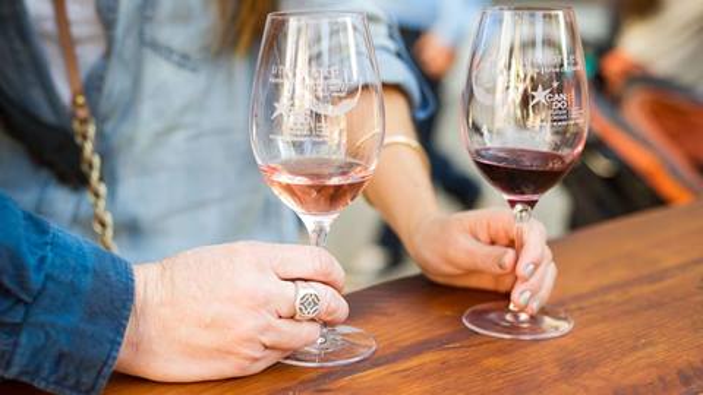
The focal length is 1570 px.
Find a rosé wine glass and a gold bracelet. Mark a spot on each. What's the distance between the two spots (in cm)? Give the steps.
Rosé wine glass: at (318, 135), depth ~ 86.9 cm
Gold bracelet: at (409, 145), depth ~ 117.1 cm
Gap across the image ~ 6.2 cm
Depth gap = 117.1 - 86.9 = 30.2 cm
Distance = sqrt(gap across the image**2 + depth gap**2) = sqrt(6.2**2 + 30.2**2) = 30.8 cm
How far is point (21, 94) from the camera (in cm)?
114.0
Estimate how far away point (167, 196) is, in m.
1.224
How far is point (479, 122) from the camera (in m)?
0.949
